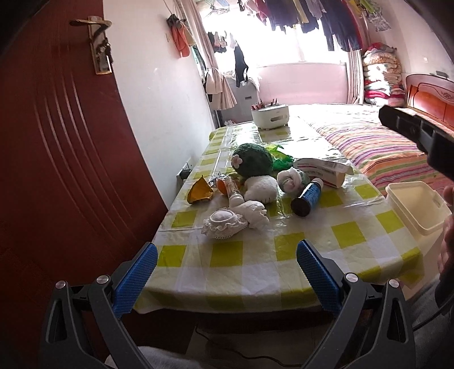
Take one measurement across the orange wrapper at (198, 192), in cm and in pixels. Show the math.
Actual span ≈ 7.1 cm
Endpoints: (187, 201), (209, 185)
Apparent span = √((209 - 187)² + (201 - 185)²) = 27 px
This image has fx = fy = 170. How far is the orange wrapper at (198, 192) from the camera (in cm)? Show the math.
Distance = focal length × actual span / apparent span = 170 × 7.1 / 27 = 44.7 cm
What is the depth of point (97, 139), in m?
0.268
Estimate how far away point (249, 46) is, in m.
2.011
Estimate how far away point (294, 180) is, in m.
0.329
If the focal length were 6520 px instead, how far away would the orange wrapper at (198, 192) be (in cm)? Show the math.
Distance = focal length × actual span / apparent span = 6520 × 7.1 / 27 = 1714.5 cm
